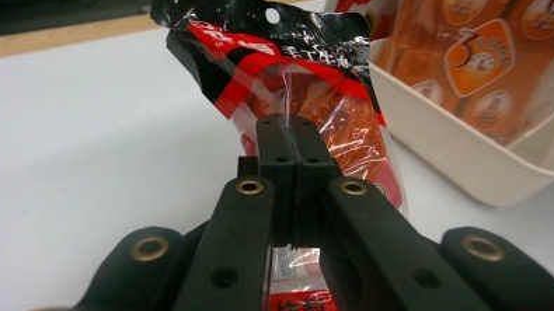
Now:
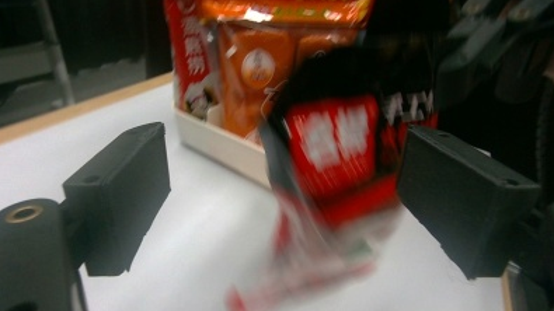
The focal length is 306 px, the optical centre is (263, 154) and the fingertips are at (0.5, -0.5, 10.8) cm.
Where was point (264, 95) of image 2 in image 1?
[456, 36]
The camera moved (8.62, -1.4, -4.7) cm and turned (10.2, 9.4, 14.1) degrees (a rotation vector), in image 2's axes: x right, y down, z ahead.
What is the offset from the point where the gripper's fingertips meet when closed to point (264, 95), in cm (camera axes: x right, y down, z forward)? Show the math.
Match in image 1: (456, 36)
Lens distortion: small
Without the rotation = (456, 36) rotated by (-10.2, -9.4, -14.1) degrees = (361, 69)
Disparity in x = 361 - 264 = 97 px
Pixels from centre = 361 - 263 = 98 px
Depth = (focal length * move right - pixels from centre * move ahead) / disparity = (306 * 8.62 - 98 * (-4.7)) / 97 = (2637.72 - (-460.6)) / 97 = 3098.32 / 97 = 31.9 cm
Right of the camera = (x - centre x) * depth / focal length = (264 - 263) * 31.9 / 306 = 0.1 cm
Down from the camera = (y - centre y) * depth / focal length = (95 - 154) * 31.9 / 306 = -6.2 cm
Offset = (right, down, depth) - fingertips = (0.1, -6.2, 31.9) - (0.5, -0.5, 10.8) = (-0.4, -5.7, 21.1) cm
Would the fingertips close on that exact spot? no
